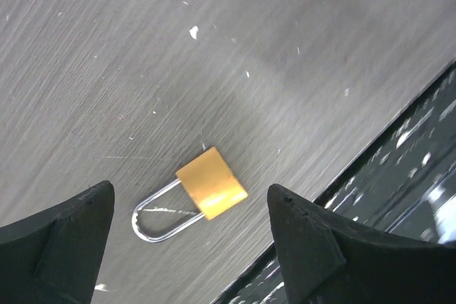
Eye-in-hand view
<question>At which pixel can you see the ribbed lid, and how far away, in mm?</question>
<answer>Not found</answer>
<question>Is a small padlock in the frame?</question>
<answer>Yes</answer>
